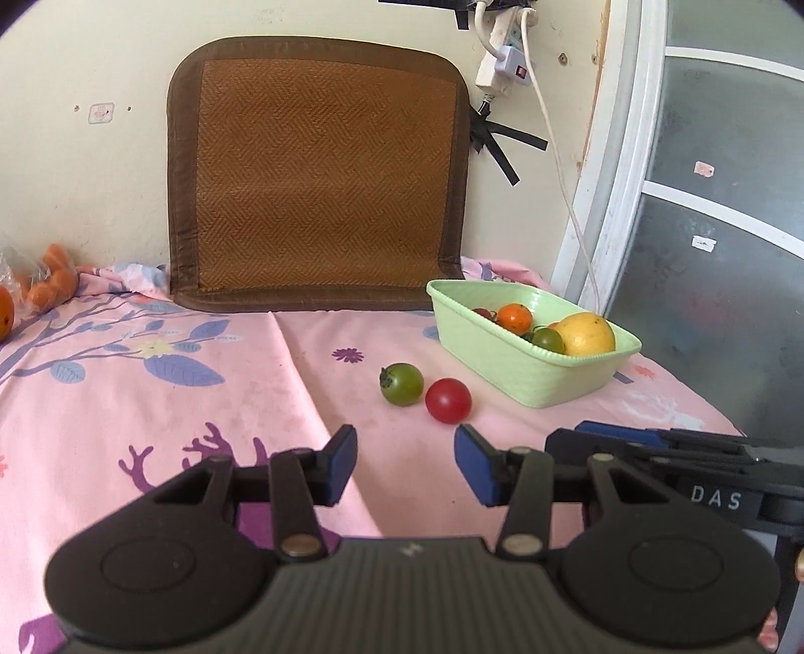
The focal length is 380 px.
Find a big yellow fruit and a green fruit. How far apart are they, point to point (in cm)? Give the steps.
Big yellow fruit: pixel (587, 334), depth ≈ 29.3 cm
Green fruit: pixel (400, 380), depth ≈ 23.9 cm
Gap in the image plane ≈ 15.9 cm
Depth gap = 29.3 − 23.9 = 5.4 cm
Straight-line distance = √(gap in the image plane² + depth gap²) = √(15.9² + 5.4²) = 16.8 cm
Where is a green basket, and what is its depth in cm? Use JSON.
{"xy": [540, 378], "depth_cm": 25.6}
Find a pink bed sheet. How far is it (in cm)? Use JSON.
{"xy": [118, 391], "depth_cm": 19.0}
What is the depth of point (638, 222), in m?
0.523
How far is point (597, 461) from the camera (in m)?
0.092
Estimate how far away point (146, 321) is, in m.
0.287
